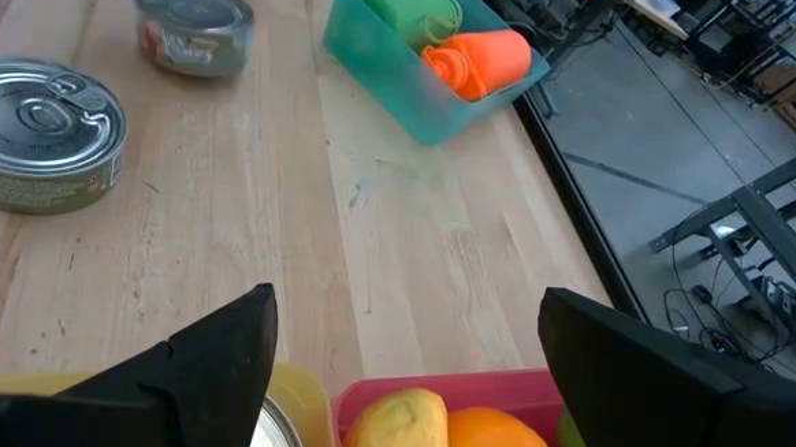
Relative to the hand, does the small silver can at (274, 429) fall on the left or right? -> Left.
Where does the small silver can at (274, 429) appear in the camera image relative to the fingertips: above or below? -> Below.
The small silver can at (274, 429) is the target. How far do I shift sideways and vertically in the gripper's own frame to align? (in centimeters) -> 4.1 centimeters left / 6.3 centimeters down.
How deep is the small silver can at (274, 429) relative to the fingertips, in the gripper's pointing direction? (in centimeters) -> 2.0 centimeters.
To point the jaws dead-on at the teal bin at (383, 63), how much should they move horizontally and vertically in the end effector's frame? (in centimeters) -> 0.9 centimeters right / 5.4 centimeters up.
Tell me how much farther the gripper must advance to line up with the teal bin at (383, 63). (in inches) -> 14.2 inches.
